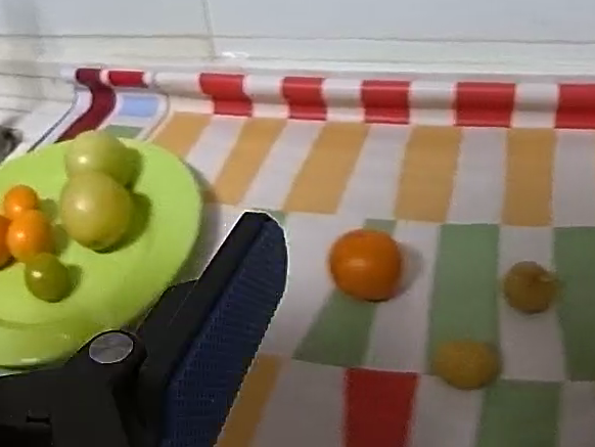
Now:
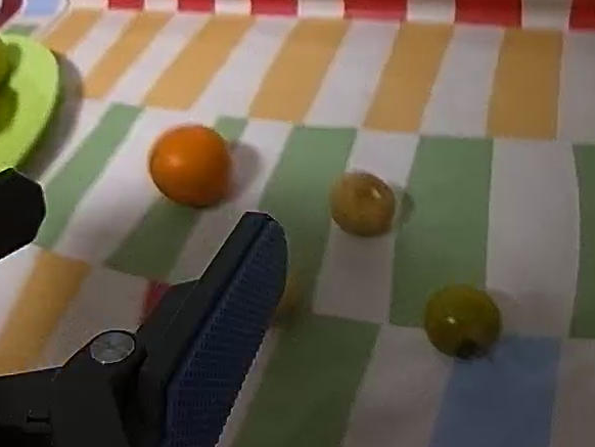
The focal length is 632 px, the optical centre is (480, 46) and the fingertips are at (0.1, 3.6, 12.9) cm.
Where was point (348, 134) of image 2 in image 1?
[491, 230]
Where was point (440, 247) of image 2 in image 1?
[591, 317]
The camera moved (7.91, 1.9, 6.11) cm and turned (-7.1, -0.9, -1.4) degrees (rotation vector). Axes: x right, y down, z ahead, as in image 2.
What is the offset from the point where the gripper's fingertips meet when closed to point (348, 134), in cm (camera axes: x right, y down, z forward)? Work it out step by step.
In image 1: (491, 230)
Lens distortion: small
Corrected for the turn = (491, 230) rotated by (7.1, 0.9, 1.4) degrees = (497, 148)
Parallax in x = 497 - 348 = 149 px
Pixels from centre = 497 - 480 = 17 px
Depth = (focal length * move right - pixels from centre * move ahead) / parallax = (632 * 7.91 - 17 * 6.11) / 149 = (4999.12 - 103.87) / 149 = 4895.25 / 149 = 32.9 cm
Right of the camera ≈ -7.1 cm
Down from the camera ≈ 4.7 cm
From the fingertips = (right, down, depth) - fingertips = (-7.1, 4.7, 32.9) - (0.1, 3.6, 12.9) = (-7.2, 1.1, 20.0) cm
Would the fingertips close on that exact spot? no
